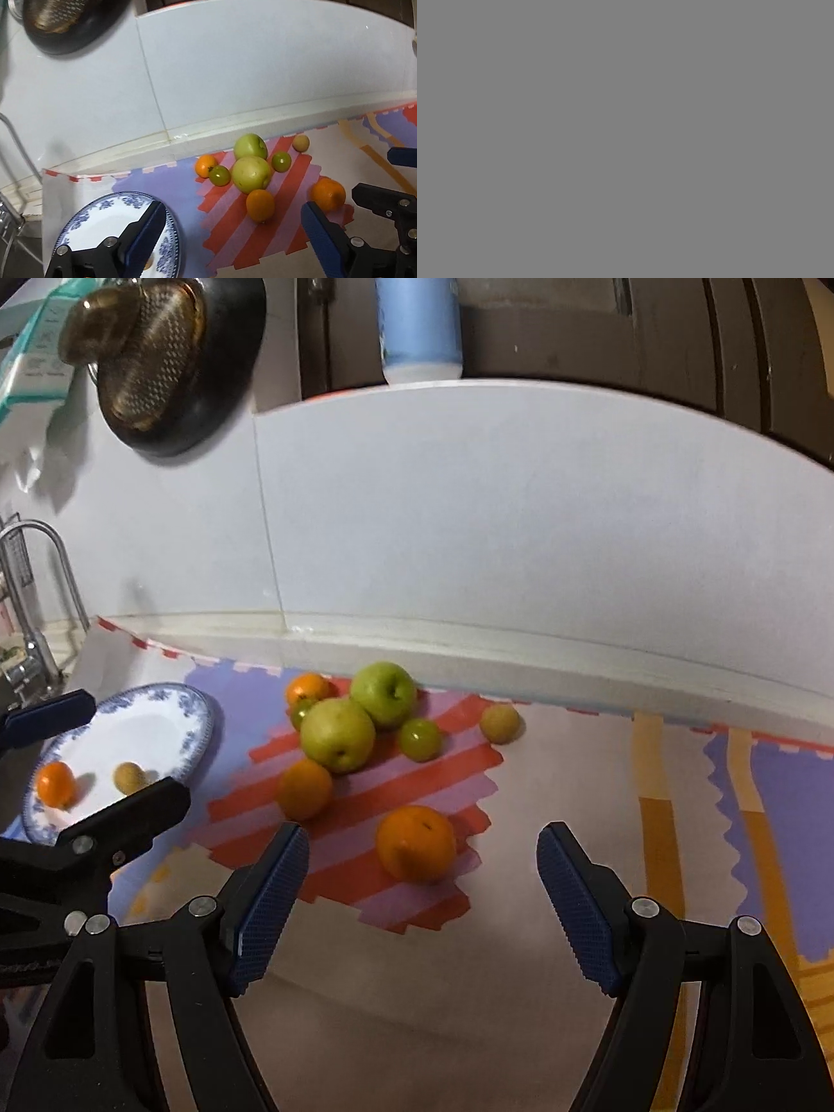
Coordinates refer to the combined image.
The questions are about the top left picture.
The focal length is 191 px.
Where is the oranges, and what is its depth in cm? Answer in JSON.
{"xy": [260, 204], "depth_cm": 19.8}
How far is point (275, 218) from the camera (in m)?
0.209
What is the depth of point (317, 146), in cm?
30.2
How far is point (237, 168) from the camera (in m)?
0.230
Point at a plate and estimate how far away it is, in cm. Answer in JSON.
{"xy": [90, 223], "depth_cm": 21.6}
